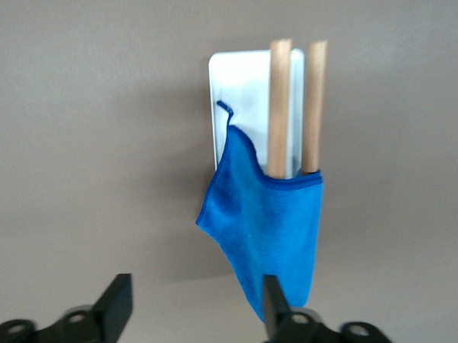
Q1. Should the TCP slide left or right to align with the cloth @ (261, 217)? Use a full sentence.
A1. Aligning the TCP with the cloth @ (261, 217) requires a shift to the right.

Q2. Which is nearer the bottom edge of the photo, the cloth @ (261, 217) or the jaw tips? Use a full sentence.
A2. The jaw tips are nearer the bottom of the photo than the cloth @ (261, 217).

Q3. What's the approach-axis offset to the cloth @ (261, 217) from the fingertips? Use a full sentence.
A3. In the pointing direction, the distance still to close between the jaws and the cloth @ (261, 217) is 0.110 m.

